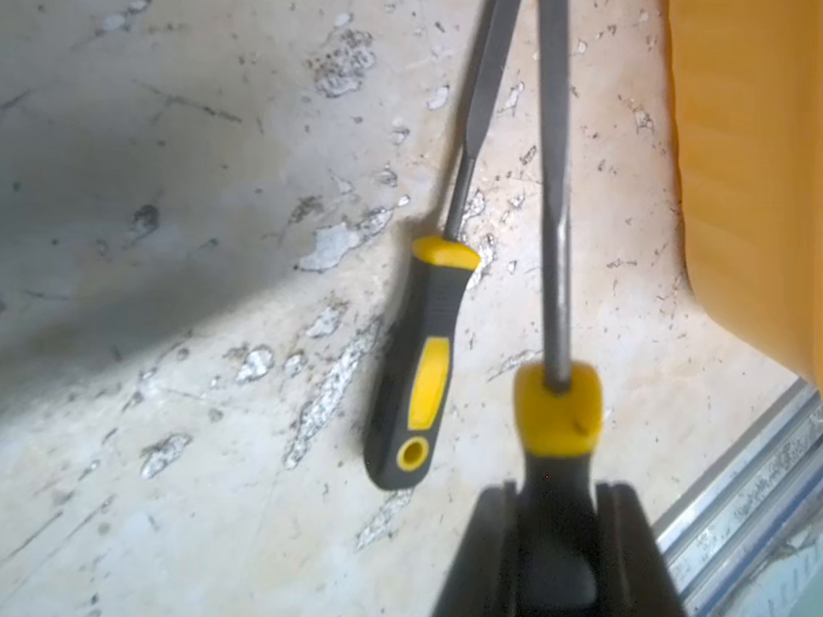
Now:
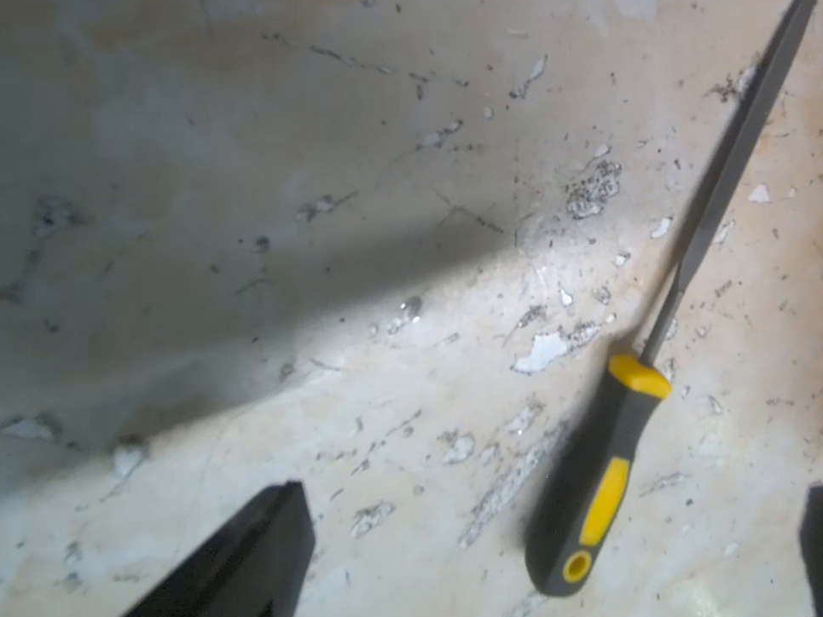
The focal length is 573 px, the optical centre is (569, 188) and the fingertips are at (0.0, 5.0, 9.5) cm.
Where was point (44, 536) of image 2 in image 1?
out of view
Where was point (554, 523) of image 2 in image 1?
[382, 418]
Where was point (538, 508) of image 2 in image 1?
[369, 409]
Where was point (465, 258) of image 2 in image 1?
[201, 155]
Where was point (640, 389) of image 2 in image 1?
[443, 263]
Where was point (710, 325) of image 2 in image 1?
[524, 194]
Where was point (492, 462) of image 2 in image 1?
[300, 372]
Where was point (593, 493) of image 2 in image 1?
[413, 376]
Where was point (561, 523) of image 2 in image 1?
[388, 416]
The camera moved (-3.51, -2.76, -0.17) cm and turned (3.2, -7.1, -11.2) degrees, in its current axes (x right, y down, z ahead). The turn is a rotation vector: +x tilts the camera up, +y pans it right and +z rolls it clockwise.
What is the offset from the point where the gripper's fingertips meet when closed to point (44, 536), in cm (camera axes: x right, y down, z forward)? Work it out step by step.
Match in image 1: out of view, so can't triangulate
Estimated depth ≈ 10.3 cm
Right of the camera ≈ -9.5 cm
Down from the camera ≈ 5.9 cm
From the fingertips = (right, down, depth) - fingertips = (-9.5, 5.9, 10.3) - (0.0, 5.0, 9.5) = (-9.5, 0.9, 0.8) cm
Is that point where the fingertips would close? no
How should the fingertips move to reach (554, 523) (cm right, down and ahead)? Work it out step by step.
Match in image 1: (382, 418)
Lens distortion: small
Corrected for the turn = (382, 418) rotated by (-3.2, 7.1, 11.2) degrees = (411, 413)
Parallax in x = 411 - 554 = -143 px
Pixels from centre = 411 - 569 = -158 px
Depth = (focal length × move right - pixels from centre × move ahead) / parallax = (573 × (-3.51) - (-158) × (-0.17)) / (-143) = (-2011.23 - 26.86) / (-143) = -2038.09 / (-143) = 14.3 cm
Right of the camera ≈ -0.4 cm
Down from the camera ≈ 7.8 cm
From the fingertips = (right, down, depth) - fingertips = (-0.4, 7.8, 14.3) - (0.0, 5.0, 9.5) = (-0.4, 2.8, 4.8) cm
Is that point where the fingertips would close? no
